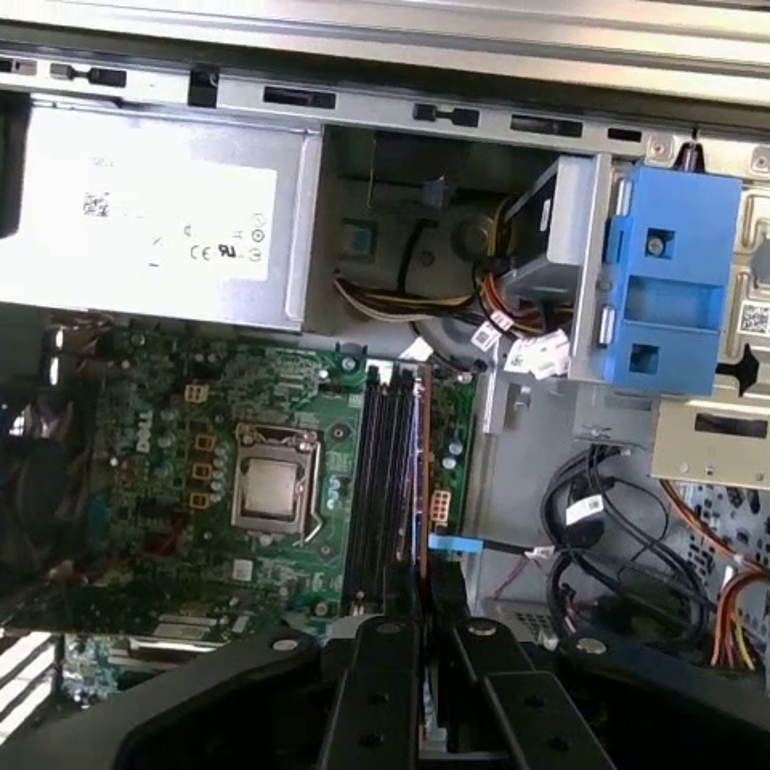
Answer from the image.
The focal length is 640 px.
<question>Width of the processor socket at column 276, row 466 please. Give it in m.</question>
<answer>0.048 m</answer>
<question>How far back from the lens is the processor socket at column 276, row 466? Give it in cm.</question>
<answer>39.1 cm</answer>
